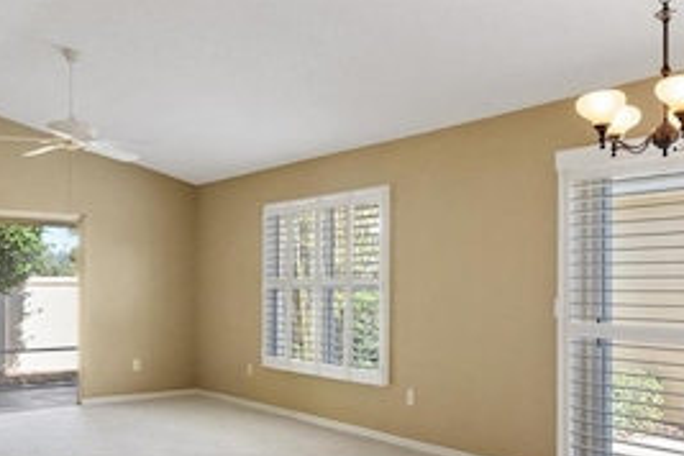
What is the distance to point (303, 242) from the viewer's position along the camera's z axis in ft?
25.0

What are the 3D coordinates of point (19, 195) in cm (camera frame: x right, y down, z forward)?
(-322, -29, 819)

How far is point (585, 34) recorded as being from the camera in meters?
4.22

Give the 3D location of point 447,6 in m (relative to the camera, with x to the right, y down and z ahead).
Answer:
(0.57, -1.17, 4.24)

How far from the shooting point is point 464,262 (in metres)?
5.74

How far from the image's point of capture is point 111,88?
6548 mm

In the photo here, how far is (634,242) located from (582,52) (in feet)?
3.72

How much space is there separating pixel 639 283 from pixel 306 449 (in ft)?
9.68

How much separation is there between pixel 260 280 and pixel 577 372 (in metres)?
4.15

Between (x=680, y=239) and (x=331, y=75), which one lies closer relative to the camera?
(x=680, y=239)

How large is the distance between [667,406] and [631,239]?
99cm

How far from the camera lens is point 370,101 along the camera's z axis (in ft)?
19.0

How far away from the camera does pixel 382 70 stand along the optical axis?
523 centimetres

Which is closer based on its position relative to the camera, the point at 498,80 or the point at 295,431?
the point at 498,80

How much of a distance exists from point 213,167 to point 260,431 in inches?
117

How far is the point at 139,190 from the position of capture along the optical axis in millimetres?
8974

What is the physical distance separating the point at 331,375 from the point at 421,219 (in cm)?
181

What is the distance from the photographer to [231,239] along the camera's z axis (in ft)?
28.6

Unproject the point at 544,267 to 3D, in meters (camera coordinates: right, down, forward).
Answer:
(1.35, 0.27, 5.09)

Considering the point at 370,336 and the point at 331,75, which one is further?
the point at 370,336

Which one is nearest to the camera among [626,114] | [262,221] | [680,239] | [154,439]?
[626,114]

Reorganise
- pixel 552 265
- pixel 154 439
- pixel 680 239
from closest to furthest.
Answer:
pixel 680 239
pixel 552 265
pixel 154 439

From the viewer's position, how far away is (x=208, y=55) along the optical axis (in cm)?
551
